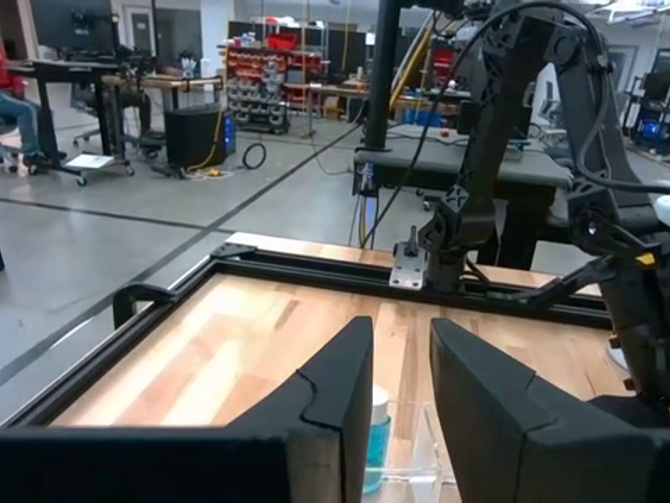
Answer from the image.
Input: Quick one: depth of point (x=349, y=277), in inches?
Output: 28 in
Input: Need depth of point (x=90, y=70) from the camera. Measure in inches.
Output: 144 in
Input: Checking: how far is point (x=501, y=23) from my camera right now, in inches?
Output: 19 in
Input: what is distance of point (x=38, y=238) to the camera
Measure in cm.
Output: 287 cm
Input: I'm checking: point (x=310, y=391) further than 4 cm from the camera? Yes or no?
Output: Yes
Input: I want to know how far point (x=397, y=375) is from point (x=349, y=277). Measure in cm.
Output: 23 cm
